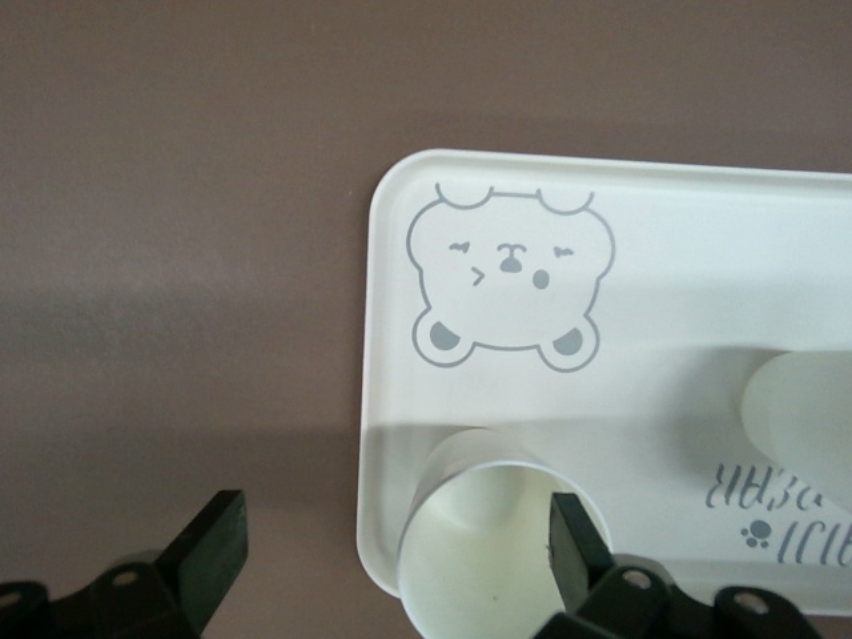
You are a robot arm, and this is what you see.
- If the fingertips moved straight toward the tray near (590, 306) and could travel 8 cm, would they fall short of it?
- yes
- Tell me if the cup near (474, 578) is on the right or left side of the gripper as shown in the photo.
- right
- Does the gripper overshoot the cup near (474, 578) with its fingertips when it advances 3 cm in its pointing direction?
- no
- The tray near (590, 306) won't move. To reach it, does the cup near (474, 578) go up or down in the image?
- up
